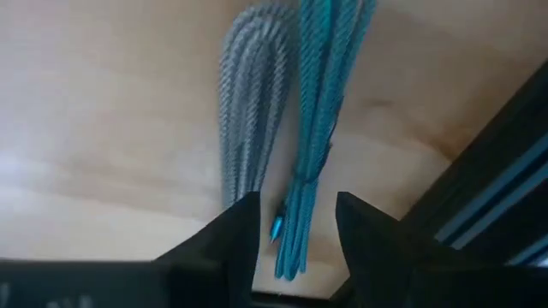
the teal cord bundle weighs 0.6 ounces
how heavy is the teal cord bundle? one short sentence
the teal cord bundle weighs 0.6 ounces.
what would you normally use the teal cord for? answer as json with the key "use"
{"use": "tying or fastening things"}
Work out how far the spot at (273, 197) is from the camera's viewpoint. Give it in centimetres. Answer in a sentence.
That's 14.5 centimeters.
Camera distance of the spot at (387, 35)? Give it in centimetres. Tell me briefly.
9.5 centimeters.
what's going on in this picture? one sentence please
a gripper's two black fingers are over a pale wooden surface where a grey bundle of cord and a teal one lie side by side, with something dark at the right edge.
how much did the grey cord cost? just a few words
can't tell from the photo
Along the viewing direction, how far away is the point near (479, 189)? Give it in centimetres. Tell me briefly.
Looks like 12.6 centimeters.
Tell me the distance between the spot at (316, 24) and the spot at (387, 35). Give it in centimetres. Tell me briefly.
About 2.5 centimeters, straight-line.
